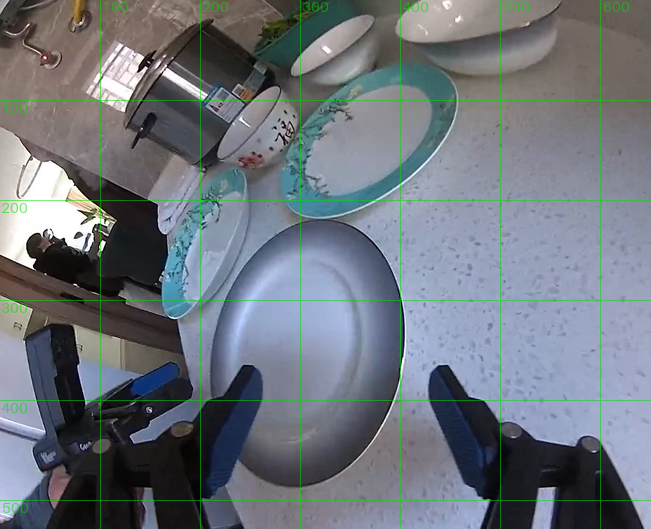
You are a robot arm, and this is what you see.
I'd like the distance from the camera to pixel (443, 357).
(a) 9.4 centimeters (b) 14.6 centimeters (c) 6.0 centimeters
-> (b)
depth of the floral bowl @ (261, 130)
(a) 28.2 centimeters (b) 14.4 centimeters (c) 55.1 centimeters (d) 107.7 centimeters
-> (a)
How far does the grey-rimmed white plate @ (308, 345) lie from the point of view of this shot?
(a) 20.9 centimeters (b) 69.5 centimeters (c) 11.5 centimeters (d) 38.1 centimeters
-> (a)
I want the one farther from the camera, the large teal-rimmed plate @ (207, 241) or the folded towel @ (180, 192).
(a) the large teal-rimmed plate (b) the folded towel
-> (b)
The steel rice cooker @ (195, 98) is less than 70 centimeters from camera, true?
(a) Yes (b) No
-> (a)
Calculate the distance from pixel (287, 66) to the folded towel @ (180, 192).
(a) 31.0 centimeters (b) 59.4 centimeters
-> (a)
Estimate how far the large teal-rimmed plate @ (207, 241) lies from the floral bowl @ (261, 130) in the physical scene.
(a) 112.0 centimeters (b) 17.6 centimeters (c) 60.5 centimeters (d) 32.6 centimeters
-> (b)
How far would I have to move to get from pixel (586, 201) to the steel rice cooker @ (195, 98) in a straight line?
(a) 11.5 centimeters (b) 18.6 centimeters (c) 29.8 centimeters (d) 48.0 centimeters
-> (d)
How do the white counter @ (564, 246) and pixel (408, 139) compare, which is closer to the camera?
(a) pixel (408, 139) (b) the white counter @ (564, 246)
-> (b)
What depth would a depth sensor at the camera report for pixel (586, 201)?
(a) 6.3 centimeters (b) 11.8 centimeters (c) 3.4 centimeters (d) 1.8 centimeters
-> (b)
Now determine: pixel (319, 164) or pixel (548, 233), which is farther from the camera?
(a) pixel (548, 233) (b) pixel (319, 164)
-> (b)
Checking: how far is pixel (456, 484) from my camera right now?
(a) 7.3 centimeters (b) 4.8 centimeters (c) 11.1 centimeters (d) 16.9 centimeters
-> (c)
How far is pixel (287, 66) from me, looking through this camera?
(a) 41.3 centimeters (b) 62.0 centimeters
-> (a)
